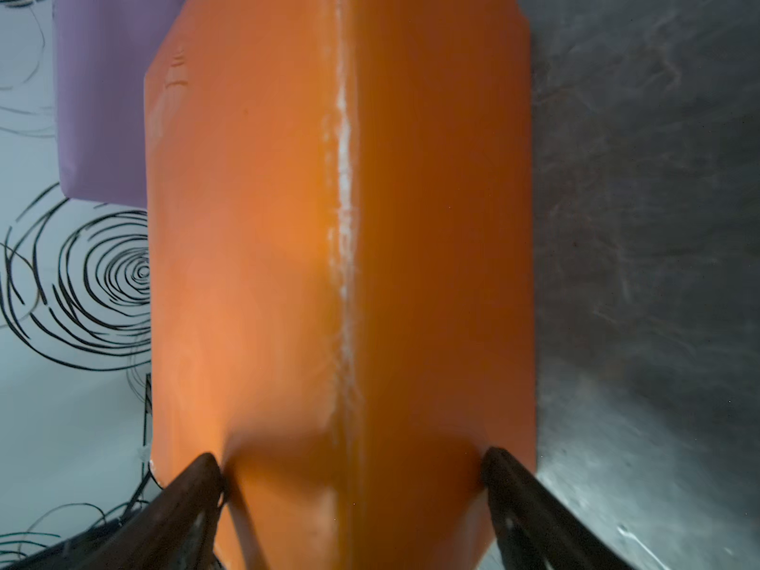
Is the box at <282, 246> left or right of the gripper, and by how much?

17 mm left.

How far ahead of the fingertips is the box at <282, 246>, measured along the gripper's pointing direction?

6 mm.

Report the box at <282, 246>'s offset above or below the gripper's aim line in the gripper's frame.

63 mm up.

